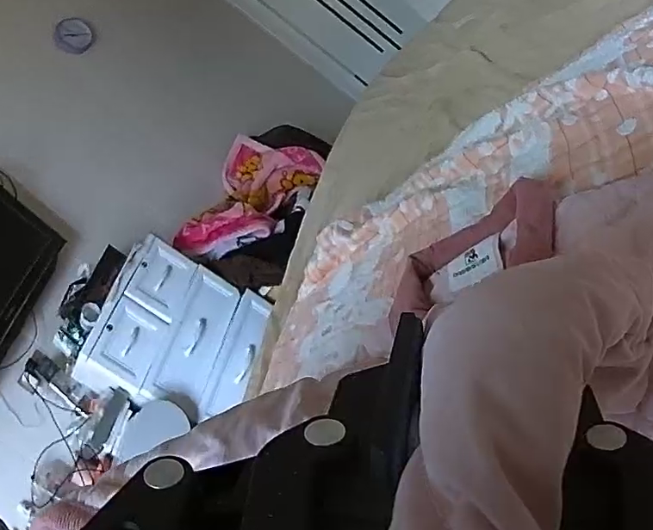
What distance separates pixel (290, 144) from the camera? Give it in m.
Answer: Roughly 2.55m
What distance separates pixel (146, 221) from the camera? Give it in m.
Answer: Roughly 2.29m
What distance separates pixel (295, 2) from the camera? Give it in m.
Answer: Roughly 3.21m
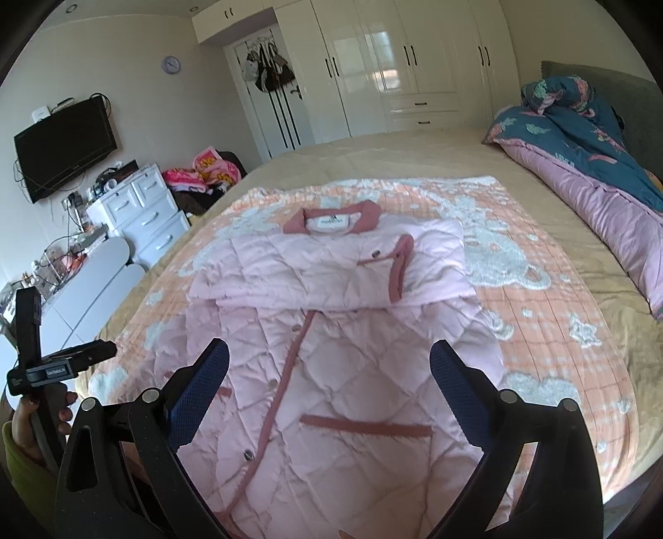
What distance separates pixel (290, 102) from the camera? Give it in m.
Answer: Roughly 2.72m
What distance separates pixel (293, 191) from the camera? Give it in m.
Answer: Roughly 0.88m
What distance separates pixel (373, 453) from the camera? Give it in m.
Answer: Roughly 0.20m
